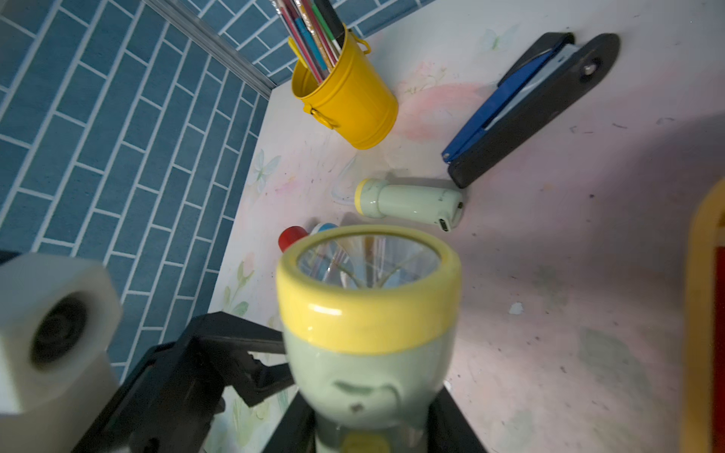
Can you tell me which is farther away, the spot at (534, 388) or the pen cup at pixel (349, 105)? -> the pen cup at pixel (349, 105)
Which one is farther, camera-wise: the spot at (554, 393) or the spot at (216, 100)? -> the spot at (216, 100)
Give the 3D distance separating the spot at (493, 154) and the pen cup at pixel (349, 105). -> approx. 17.7 centimeters
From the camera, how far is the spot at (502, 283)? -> approx. 23.4 centimeters
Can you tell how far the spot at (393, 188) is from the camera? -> approx. 29.0 centimeters
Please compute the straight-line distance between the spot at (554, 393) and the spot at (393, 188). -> approx. 21.8 centimeters
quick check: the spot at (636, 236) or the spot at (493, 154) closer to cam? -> the spot at (636, 236)
